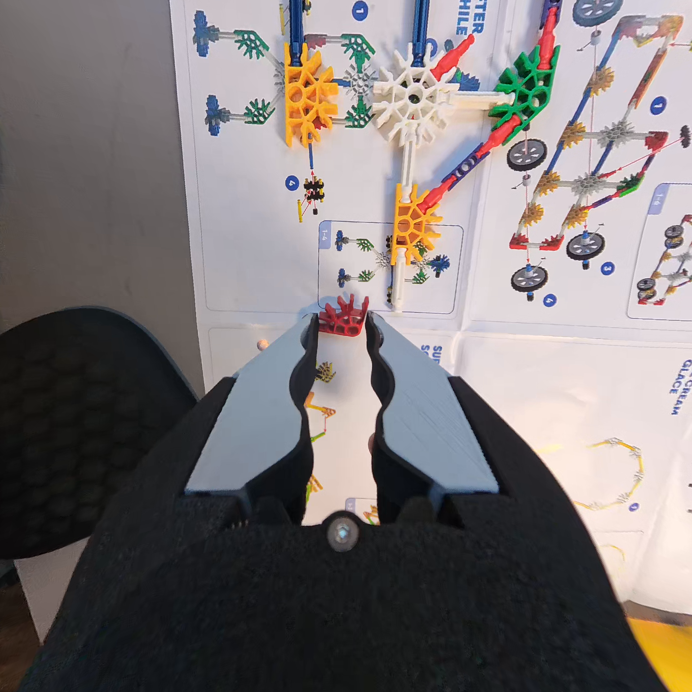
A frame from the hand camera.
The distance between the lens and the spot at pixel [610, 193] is 14.1 centimeters.
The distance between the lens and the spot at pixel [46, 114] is 13.8 centimeters.
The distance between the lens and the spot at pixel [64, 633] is 4.3 centimeters.
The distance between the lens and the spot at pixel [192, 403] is 17.2 centimeters.
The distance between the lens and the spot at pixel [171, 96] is 13.6 centimeters.
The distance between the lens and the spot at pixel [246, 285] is 15.8 centimeters.
